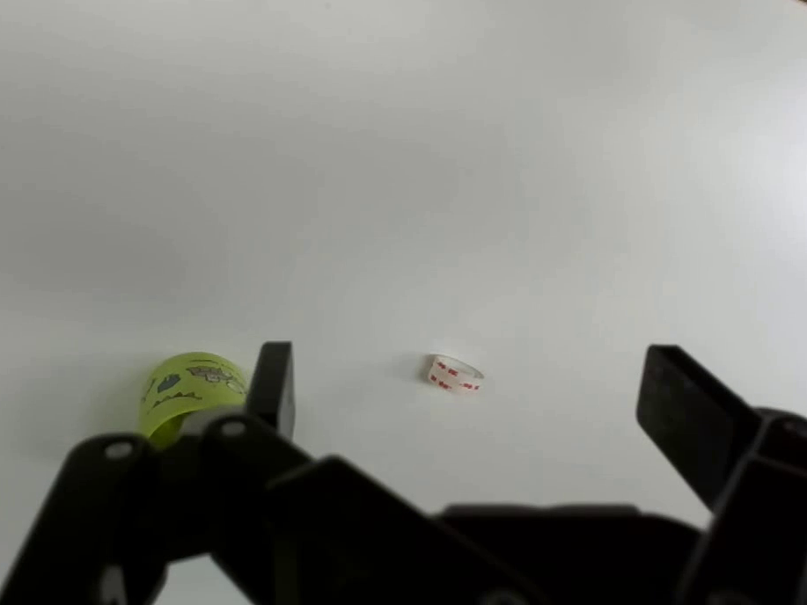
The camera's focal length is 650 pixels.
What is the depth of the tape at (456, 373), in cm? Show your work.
Real span ≈ 4.8 cm
Edge pixels: (427, 365), (481, 385)
Span in pixels = √((481 - 427)² + (385 - 365)²) = 58 px
Distance from the camera = focal length · real span / span in pixels = 650 · 4.8 / 58 = 53.8 cm
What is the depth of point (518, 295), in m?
0.557
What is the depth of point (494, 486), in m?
0.614
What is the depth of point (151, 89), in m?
0.434
